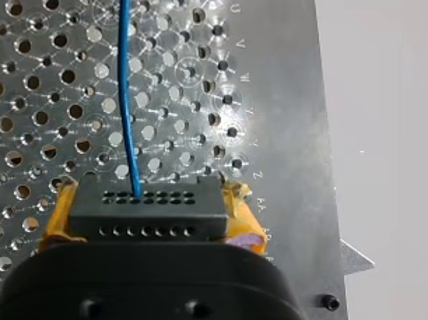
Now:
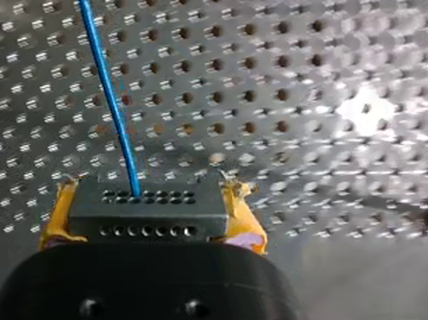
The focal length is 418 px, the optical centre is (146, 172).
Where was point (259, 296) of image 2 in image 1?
on the gripper
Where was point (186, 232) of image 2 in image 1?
moved
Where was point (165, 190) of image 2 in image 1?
on the gripper
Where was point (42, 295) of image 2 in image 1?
on the gripper
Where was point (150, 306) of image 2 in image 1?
on the gripper
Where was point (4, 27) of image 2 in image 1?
out of view
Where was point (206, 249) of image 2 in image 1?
on the gripper
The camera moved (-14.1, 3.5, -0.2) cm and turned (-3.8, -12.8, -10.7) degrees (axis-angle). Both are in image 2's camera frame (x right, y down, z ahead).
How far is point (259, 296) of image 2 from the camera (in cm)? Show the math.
Match in image 1: it moves with the camera, so can't triangulate
Estimated depth ~ 7.5 cm
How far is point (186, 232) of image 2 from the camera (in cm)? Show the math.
Match in image 1: it moved, so can't triangulate
Estimated depth ~ 11.2 cm
